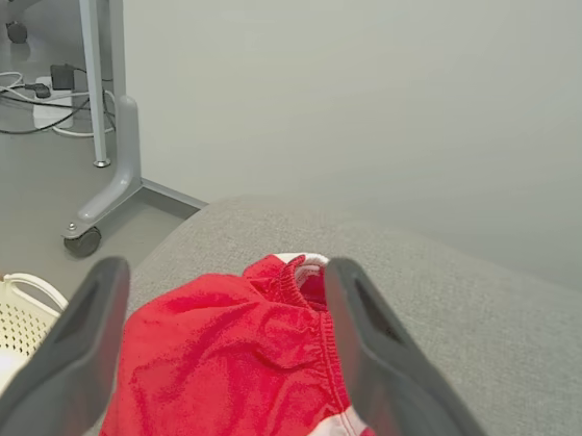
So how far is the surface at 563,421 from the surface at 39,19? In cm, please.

195.9 cm.

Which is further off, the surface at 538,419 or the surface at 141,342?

The surface at 538,419.

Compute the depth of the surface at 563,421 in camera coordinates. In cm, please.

34.4 cm.

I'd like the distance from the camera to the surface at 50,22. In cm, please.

173.8 cm.

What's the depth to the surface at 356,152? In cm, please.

78.5 cm.

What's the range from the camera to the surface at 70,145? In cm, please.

119.1 cm.

